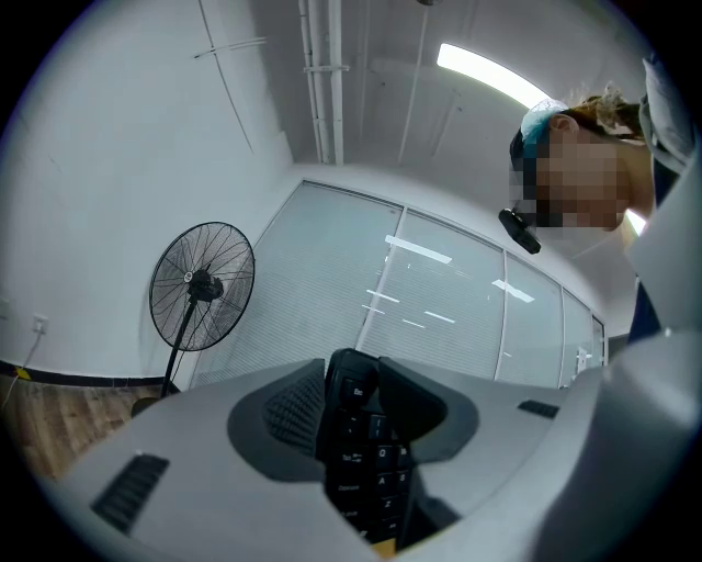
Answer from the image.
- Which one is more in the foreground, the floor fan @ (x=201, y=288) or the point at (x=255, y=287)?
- the floor fan @ (x=201, y=288)
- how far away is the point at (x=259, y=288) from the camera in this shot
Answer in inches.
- 44.3 in
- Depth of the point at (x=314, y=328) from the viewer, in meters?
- 1.044 m
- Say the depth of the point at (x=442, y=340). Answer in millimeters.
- 1022 mm
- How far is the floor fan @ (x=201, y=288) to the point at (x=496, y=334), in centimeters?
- 202.4 cm
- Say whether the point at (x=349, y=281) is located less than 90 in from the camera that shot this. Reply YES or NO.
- YES
